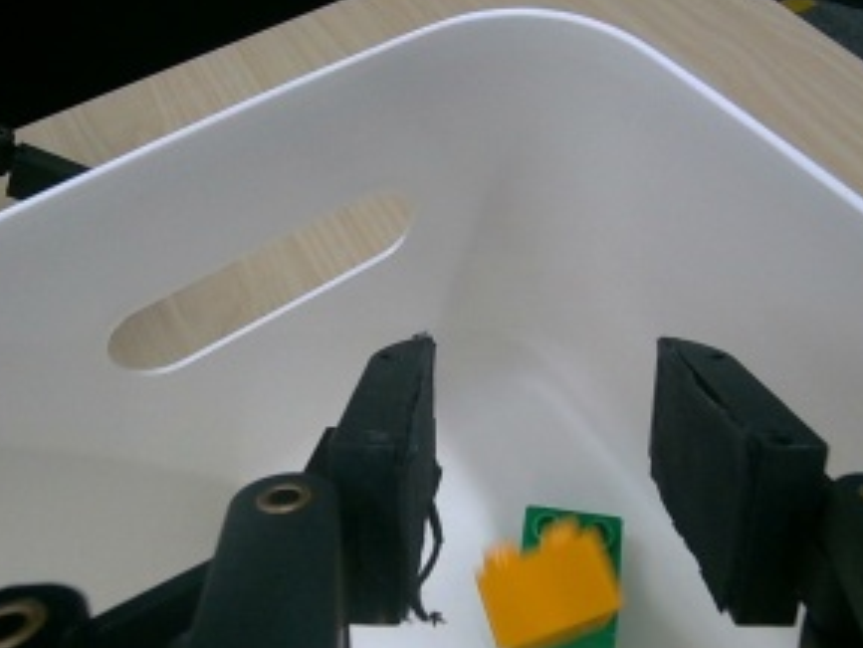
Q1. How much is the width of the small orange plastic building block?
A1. ~1.1 in.

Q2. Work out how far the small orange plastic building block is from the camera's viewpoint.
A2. ~7.5 in.

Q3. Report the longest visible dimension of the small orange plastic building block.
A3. ~1.5 in.

